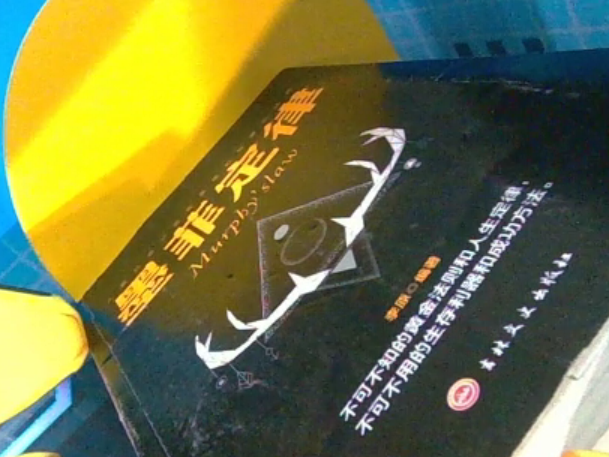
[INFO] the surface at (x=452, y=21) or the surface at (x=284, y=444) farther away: The surface at (x=452, y=21)
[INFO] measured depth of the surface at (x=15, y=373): 23 cm
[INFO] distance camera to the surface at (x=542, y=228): 11 cm
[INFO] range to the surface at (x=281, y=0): 27 cm
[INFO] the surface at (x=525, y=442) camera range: 9 cm
